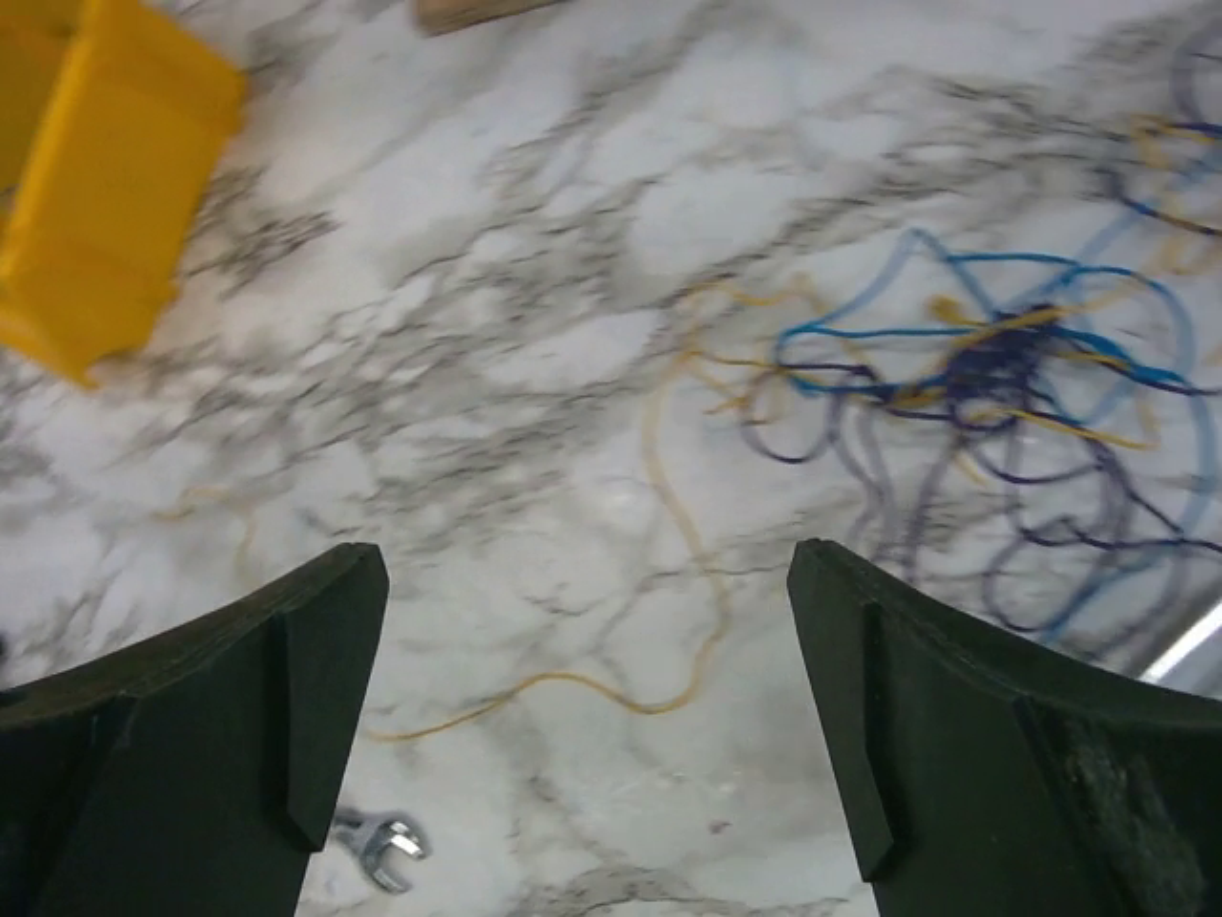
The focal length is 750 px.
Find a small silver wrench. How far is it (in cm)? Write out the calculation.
Location: (384, 839)
Endpoints: (359, 862), (405, 816)
Size in pixels = √((405 - 359)² + (862 - 816)²) = 65 px
True size ≈ 2.7 cm
Distance = focal length · true size / size in pixels = 750 · 2.7 / 65 = 31.2 cm
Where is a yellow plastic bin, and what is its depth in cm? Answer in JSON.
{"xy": [121, 109], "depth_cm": 31.6}
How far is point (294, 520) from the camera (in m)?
0.337
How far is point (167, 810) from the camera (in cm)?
7.8
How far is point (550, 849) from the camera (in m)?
0.286
